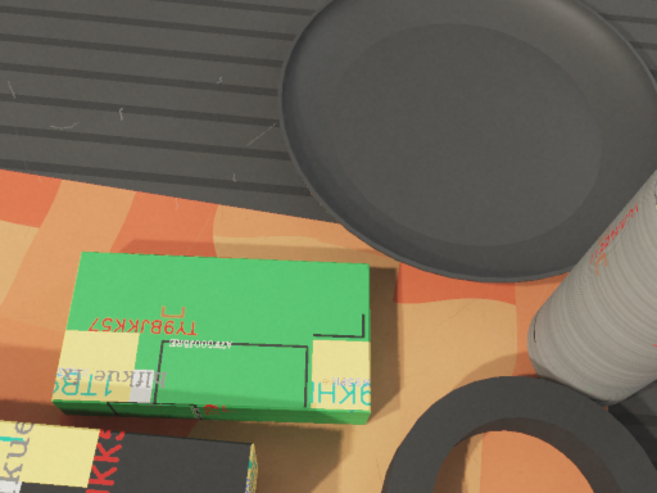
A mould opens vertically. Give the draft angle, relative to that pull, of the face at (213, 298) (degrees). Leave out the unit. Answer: 90
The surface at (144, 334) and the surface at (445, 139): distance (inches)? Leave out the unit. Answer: 7.2
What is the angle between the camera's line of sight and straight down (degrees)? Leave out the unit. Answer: 27
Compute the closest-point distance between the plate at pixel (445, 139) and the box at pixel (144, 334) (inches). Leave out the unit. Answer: 0.3
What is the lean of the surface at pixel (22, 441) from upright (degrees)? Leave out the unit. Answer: 90
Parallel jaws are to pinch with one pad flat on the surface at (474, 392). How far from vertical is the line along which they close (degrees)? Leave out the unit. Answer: 0
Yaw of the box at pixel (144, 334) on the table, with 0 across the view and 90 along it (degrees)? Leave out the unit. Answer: 1
